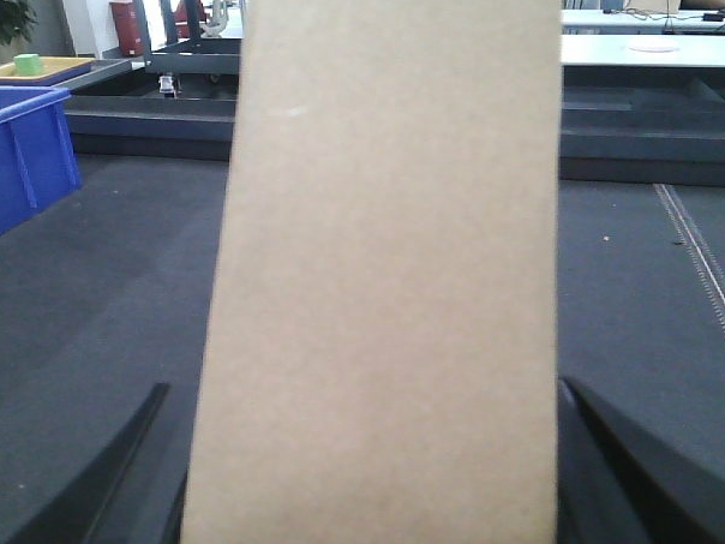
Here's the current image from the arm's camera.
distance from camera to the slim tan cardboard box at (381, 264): 8.4 cm
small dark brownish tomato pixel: can't see any small dark brownish tomato
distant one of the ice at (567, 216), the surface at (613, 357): ice not visible
